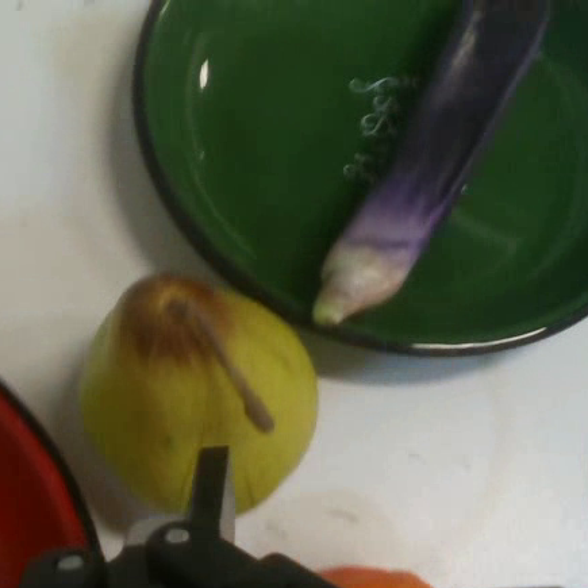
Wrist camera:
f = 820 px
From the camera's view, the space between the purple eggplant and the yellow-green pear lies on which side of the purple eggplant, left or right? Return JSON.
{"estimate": "left"}

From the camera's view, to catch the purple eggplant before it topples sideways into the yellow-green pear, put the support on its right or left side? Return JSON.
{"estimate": "left"}

